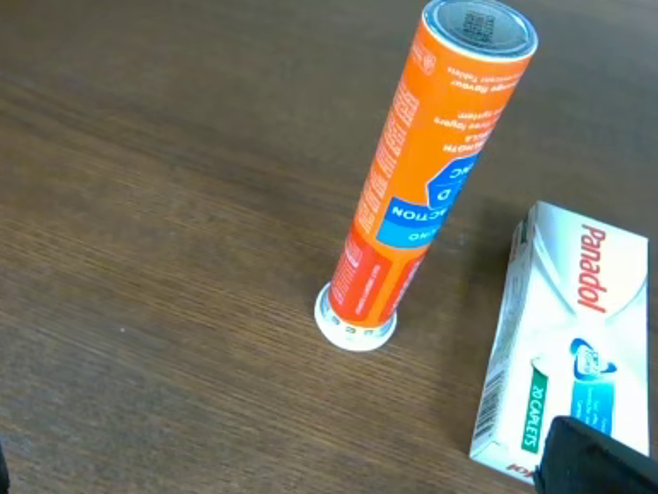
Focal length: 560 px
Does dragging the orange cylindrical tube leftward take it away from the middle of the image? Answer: no
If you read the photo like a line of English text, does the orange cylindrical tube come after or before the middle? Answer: after
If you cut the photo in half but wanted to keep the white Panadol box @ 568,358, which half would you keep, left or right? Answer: right
